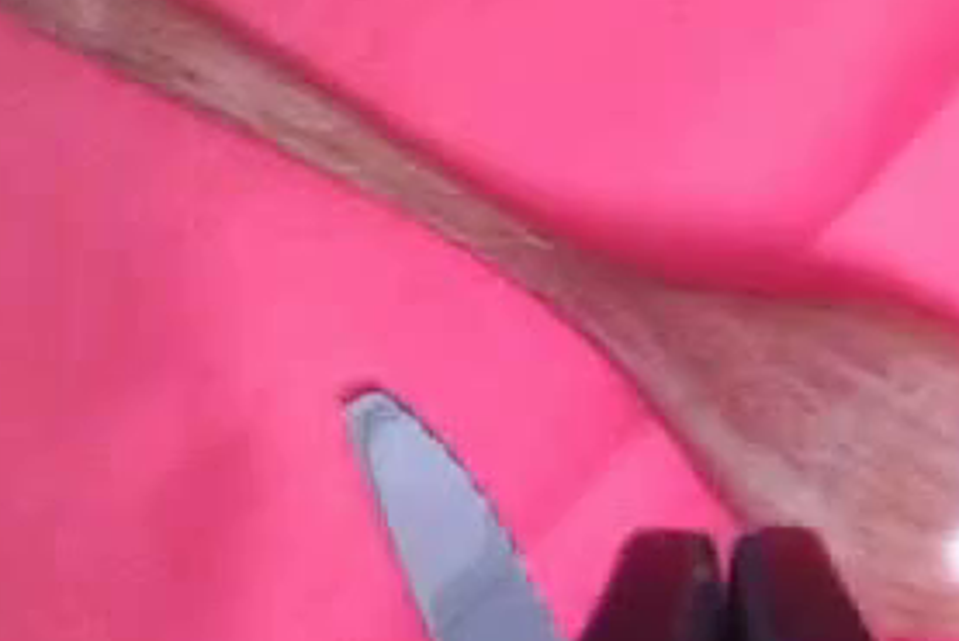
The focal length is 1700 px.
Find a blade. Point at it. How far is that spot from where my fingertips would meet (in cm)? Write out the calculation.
Where the fingertips would meet: pixel (705, 633), depth ≈ 12.0 cm
Blade: pixel (493, 632), depth ≈ 23.2 cm
Ahead = object depth − fingertip depth = 23.2 − 12.0 = 11.2 cm
Right of the fingertips ≈ -2.9 cm
Down from the fingertips ≈ 3.0 cm
Straight-line distance = √(ahead² + right² + down²) = √(11.2² + (-2.9)² + 3.0²) = 12.0 cm
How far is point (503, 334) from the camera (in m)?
0.23
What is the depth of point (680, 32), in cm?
23.2
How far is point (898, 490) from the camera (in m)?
0.22
